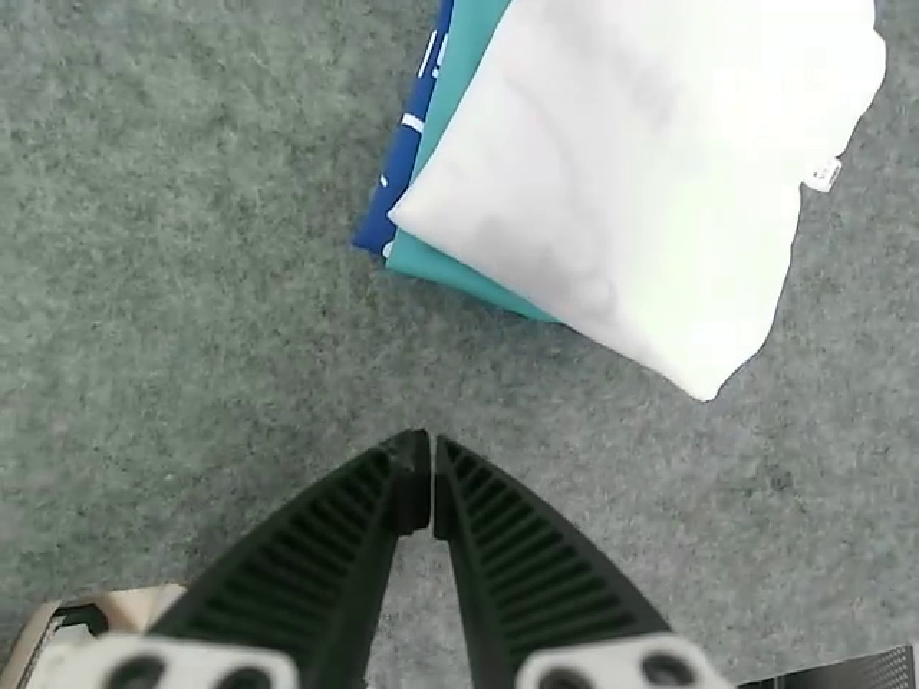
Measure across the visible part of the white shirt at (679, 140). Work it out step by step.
Actual span: about 13.0 cm
Edge pixels: (494, 36), (798, 207)
Span in pixels = sqrt((798 - 494)^2 + (207 - 36)^2) = 349 px
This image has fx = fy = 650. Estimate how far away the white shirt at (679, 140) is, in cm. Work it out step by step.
Distance = focal length * actual span / span in pixels = 650 * 13.0 / 349 = 24.2 cm
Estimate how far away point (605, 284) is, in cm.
23.1
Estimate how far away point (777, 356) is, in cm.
32.0
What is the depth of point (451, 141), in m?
0.229
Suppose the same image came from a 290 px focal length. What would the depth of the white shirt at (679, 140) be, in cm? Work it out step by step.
Distance = focal length * actual span / span in pixels = 290 * 13.0 / 349 = 10.8 cm
